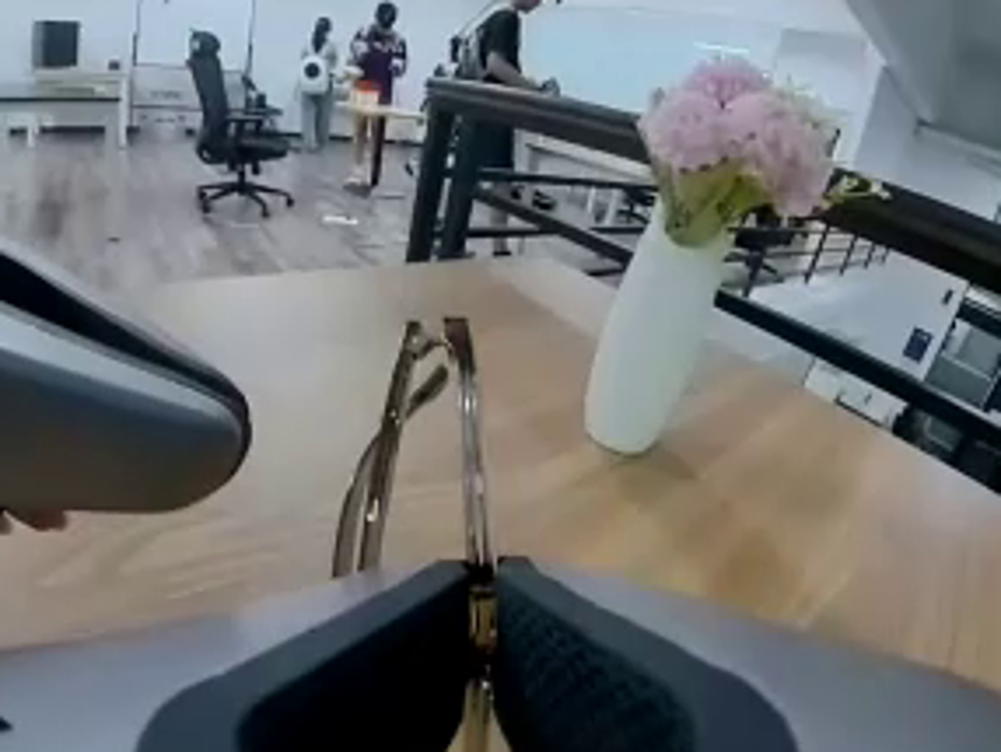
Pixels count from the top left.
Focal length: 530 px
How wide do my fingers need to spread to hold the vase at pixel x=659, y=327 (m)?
About 0.069 m.

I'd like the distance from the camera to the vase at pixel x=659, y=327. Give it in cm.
About 36.7 cm.

